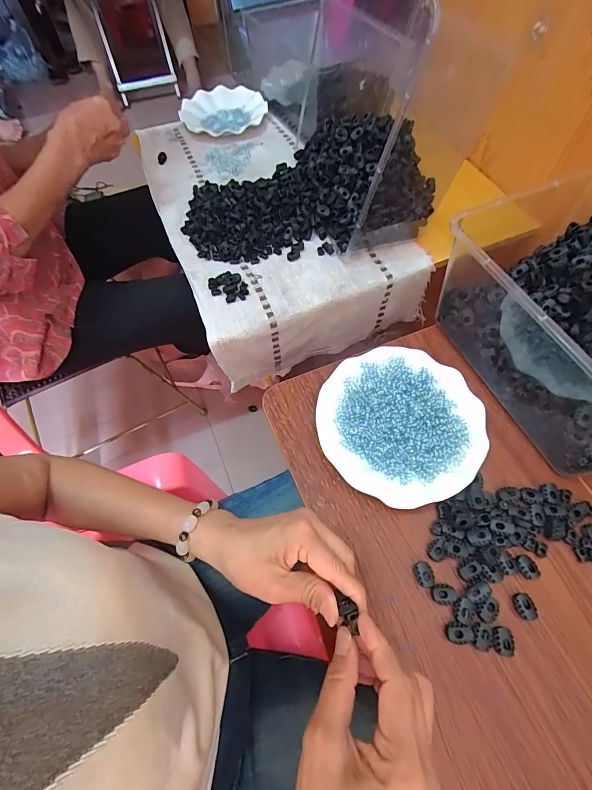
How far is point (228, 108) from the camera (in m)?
0.782
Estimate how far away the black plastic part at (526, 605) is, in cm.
33.8
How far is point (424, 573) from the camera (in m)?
0.346
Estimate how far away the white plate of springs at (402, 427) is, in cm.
41.8
